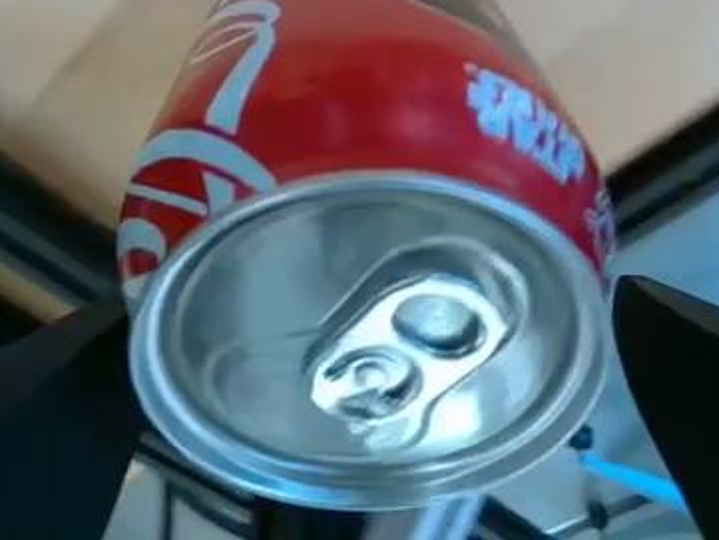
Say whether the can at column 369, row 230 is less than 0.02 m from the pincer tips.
nope
